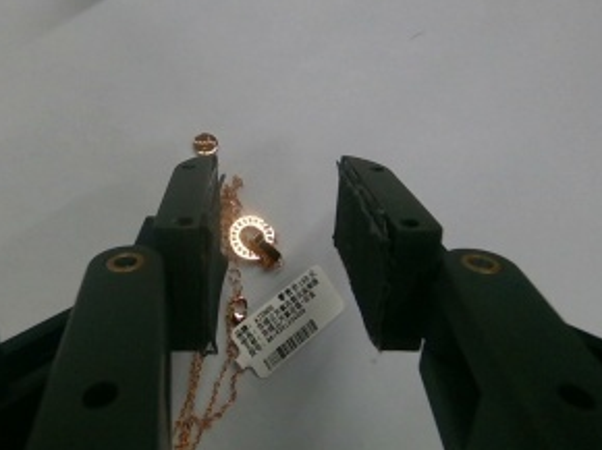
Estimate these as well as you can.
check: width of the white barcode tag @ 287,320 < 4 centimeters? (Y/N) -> Y.
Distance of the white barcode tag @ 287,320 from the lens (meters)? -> Approximately 0.118 meters.
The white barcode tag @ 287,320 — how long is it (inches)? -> Approximately 1.3 inches.
